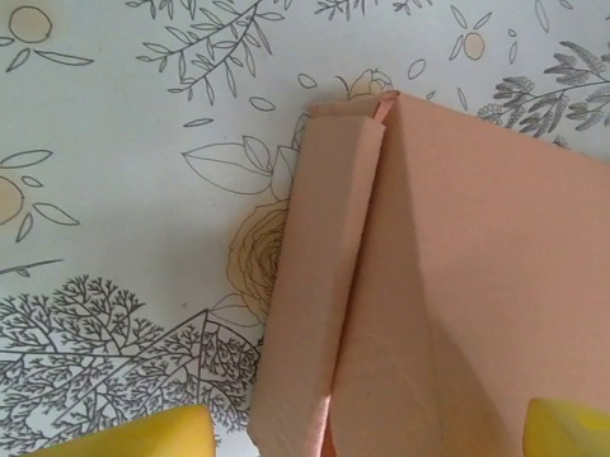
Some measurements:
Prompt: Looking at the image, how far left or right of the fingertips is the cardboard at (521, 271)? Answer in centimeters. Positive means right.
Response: 4

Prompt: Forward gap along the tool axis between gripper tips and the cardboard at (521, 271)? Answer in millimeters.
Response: 37

